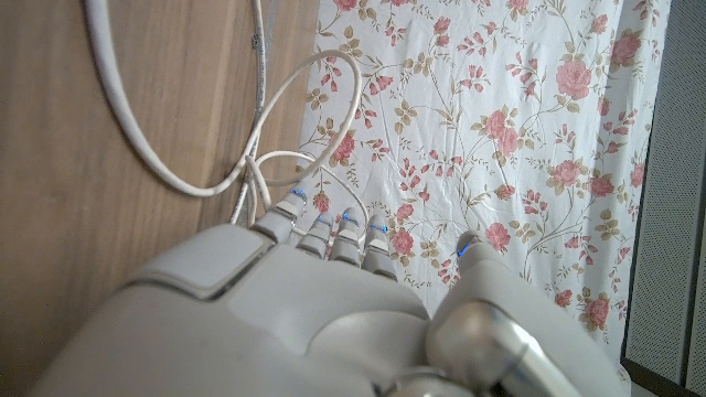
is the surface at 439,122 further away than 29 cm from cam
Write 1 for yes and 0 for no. 1
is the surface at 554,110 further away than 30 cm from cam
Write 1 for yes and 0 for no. 1
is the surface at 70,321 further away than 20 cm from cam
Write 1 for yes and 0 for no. 0
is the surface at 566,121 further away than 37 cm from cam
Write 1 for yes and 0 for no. 1
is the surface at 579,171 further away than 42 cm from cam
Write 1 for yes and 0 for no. 1
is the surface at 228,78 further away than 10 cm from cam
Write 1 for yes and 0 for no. 1
